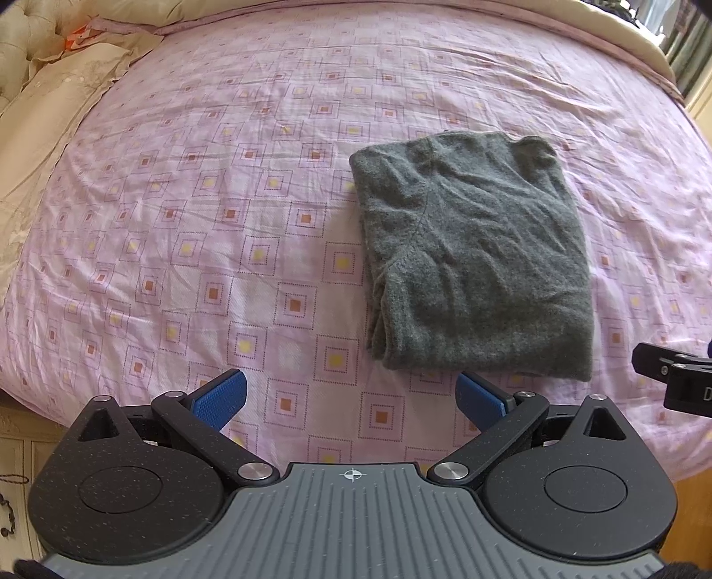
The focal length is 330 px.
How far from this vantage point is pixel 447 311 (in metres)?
0.244

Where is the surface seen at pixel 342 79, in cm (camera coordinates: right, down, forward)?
(-1.4, -31.3, 40.4)

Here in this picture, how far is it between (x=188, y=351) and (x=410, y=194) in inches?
9.85

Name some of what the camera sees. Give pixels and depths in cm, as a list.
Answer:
- bed (222,200): 33.2 cm
- folded grey sweater (476,263): 25.0 cm

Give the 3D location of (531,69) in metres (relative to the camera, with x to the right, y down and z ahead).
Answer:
(0.314, -0.402, 0.416)

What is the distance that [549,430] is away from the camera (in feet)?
0.267

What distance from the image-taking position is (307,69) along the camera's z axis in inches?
16.53

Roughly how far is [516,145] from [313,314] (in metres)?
0.285

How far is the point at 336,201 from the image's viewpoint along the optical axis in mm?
323

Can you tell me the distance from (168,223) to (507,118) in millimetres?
449

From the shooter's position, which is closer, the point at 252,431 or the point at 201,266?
the point at 252,431

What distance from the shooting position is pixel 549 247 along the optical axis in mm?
253

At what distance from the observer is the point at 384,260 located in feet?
0.844

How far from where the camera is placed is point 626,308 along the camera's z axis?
27.1 centimetres

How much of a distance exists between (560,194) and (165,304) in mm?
418

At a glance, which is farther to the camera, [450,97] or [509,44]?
[509,44]

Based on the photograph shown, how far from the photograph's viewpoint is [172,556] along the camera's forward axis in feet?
0.116

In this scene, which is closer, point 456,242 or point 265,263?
point 456,242
